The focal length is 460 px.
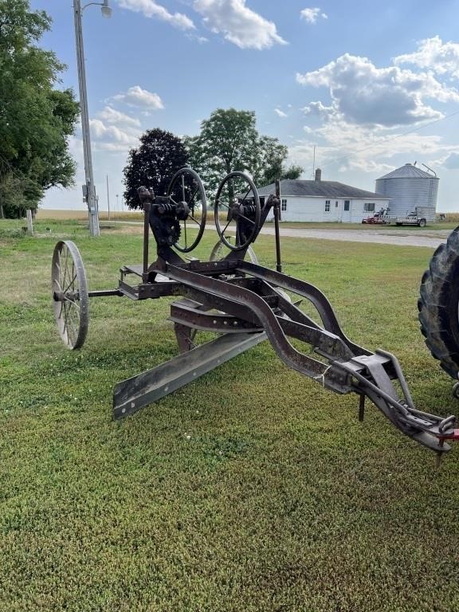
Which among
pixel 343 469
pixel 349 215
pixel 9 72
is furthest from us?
pixel 349 215

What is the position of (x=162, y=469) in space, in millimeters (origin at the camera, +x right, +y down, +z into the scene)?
(-402, 978, 2740)

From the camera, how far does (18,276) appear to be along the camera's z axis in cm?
879

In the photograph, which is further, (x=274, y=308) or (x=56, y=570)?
(x=274, y=308)

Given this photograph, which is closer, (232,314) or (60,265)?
(232,314)

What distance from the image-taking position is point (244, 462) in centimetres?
281

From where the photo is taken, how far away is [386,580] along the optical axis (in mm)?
1981

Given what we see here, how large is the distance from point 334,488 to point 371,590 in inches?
25.7

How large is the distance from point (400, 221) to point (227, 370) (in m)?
34.2

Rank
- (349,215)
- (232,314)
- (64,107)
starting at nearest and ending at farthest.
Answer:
(232,314) < (64,107) < (349,215)

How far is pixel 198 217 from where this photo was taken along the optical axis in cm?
3284

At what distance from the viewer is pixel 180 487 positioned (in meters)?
2.58

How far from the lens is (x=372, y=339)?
5.11 m

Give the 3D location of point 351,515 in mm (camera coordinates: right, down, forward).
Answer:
(625, 1080, 2359)

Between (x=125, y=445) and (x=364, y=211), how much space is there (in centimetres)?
4584

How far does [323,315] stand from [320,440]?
90 centimetres

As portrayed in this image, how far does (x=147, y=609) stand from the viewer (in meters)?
1.85

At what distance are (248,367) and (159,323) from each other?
6.05ft

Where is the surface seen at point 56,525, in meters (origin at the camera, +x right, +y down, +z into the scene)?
(-0.86, 1.09, 2.29)

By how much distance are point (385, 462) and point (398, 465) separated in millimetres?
74

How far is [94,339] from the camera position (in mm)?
5148

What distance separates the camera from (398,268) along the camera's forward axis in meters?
10.5
